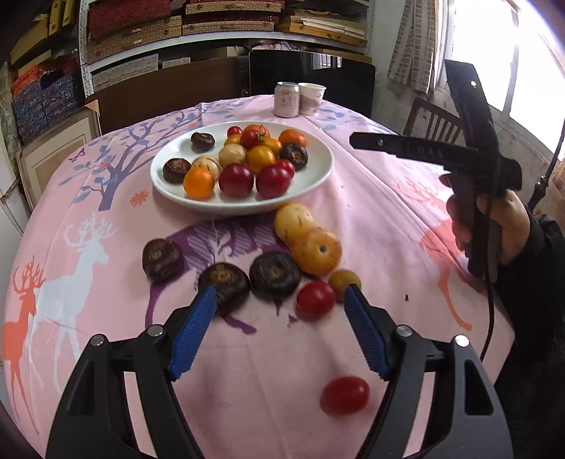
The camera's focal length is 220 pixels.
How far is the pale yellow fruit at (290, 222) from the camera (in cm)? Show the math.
Real size ≈ 3.9 cm
Endpoints: (277, 234), (308, 208)
Size in pixels = sqrt((308 - 277)^2 + (234 - 208)^2) = 40 px
Distance = focal length * real size / size in pixels = 220 * 3.9 / 40 = 21.4 cm
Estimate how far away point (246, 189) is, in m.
0.24
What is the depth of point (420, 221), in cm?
24.8
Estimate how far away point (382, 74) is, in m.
1.20
